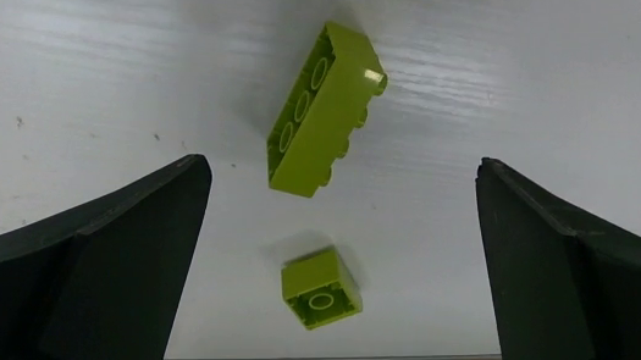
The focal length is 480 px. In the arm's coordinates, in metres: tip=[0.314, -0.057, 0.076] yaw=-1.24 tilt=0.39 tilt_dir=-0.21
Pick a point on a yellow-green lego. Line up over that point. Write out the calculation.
Yellow-green lego: pixel (342, 73)
Where the gripper would land: (320, 116)
Error right in the picture ≈ 0.009 m
Error up in the picture ≈ 0.017 m
Picture right, in the arm's axes = (cos(yaw), sin(yaw)) = (cos(-1.24), sin(-1.24)) = (0.325, -0.946)
Picture up, in the arm's axes = (-sin(yaw), cos(yaw)) = (0.946, 0.325)
Move = error right × picture right + error up × picture up = 0.009 × (0.325, -0.946) + 0.017 × (0.946, 0.325) = (0.019, -0.003) m
Target = tip + move = (0.314, -0.057) + (0.019, -0.003) = (0.333, -0.060) m
Distance to move = √(0.019² + (-0.003)²) = 0.019 m
Lined up already (within 0.02 m)? 0.019 < 0.02, so yes
